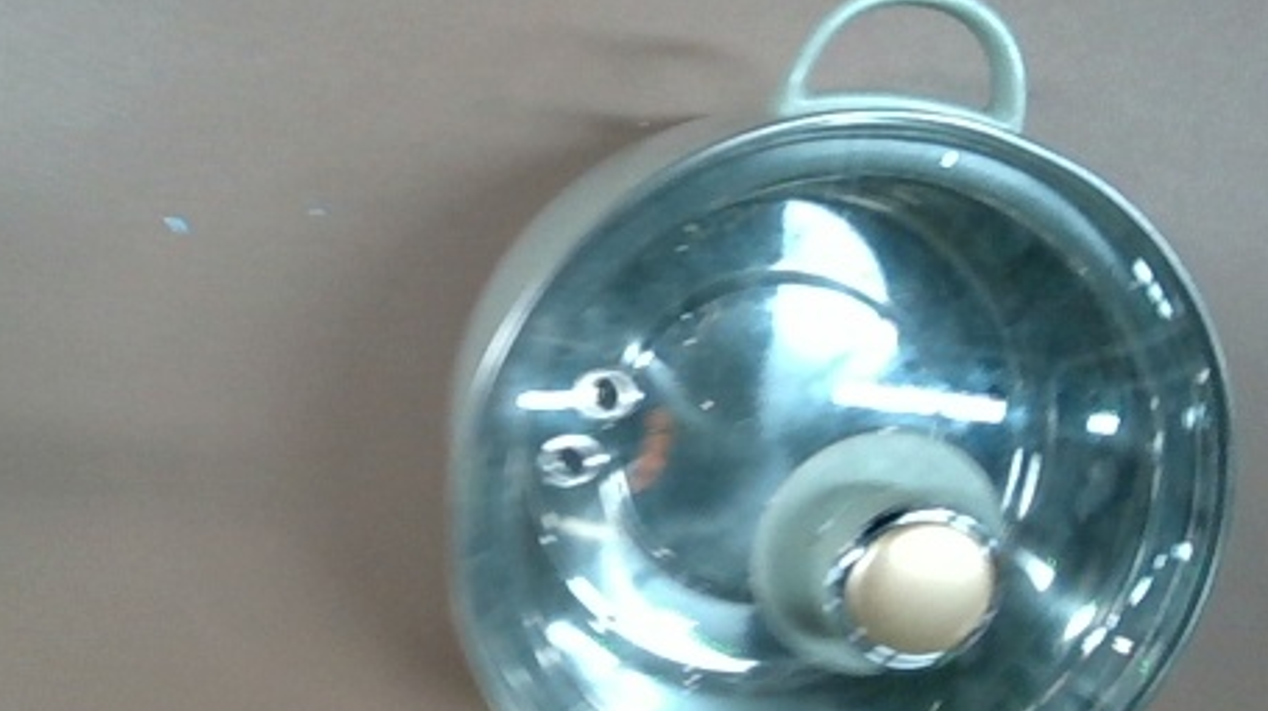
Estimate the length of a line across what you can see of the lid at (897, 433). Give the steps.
Real span ≈ 23.4 cm
Opposite edges: (495, 707), (1166, 251)
Span in pixels = √((1166 - 495)² + (707 - 251)²) = 811 px
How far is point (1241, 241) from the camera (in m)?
0.448
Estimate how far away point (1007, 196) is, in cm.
31.6
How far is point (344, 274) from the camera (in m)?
0.437
